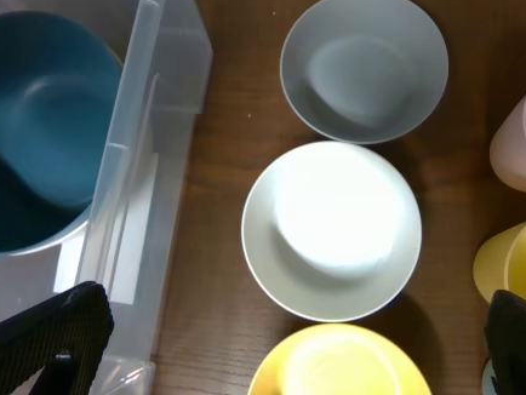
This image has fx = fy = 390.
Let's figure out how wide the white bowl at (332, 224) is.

My estimate is 11.9 cm.

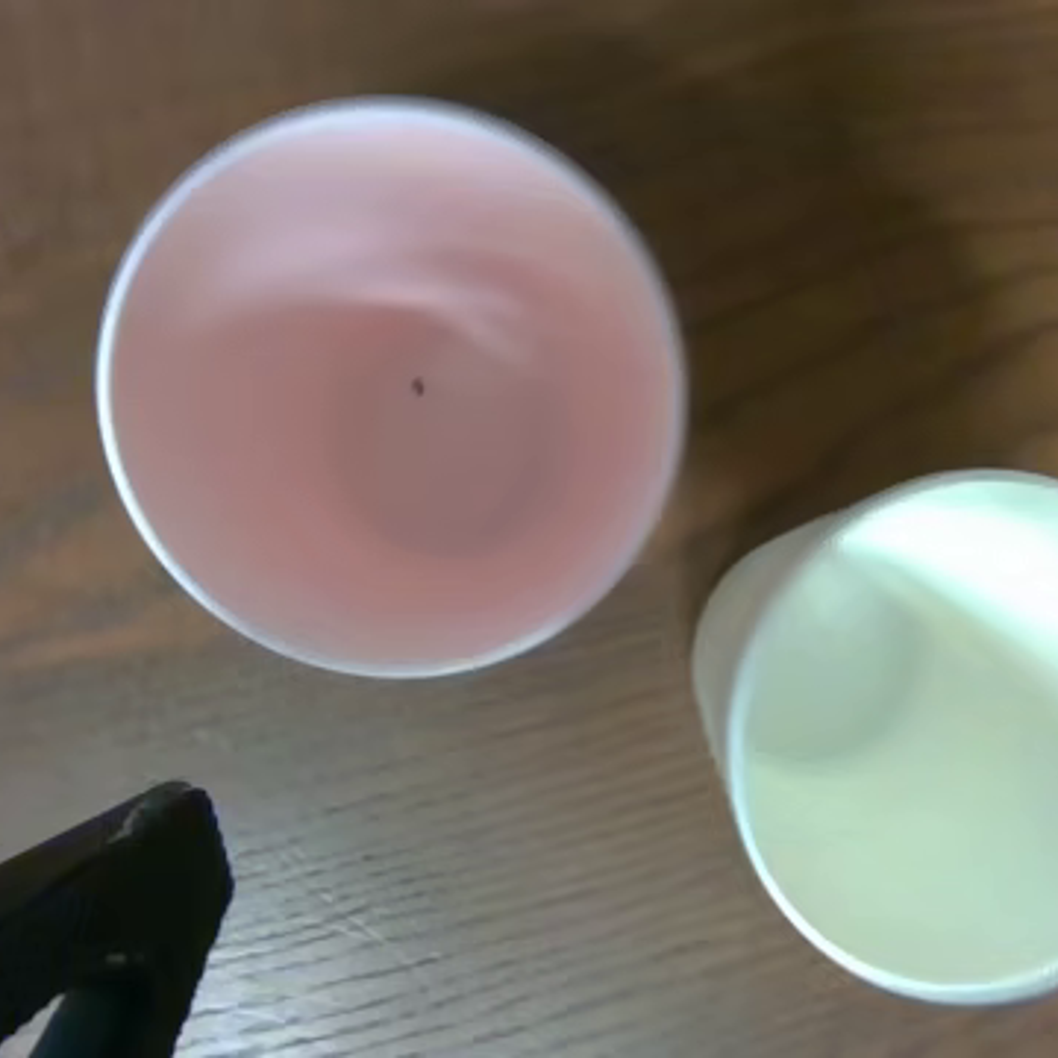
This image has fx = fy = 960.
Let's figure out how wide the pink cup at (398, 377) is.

My estimate is 7.7 cm.

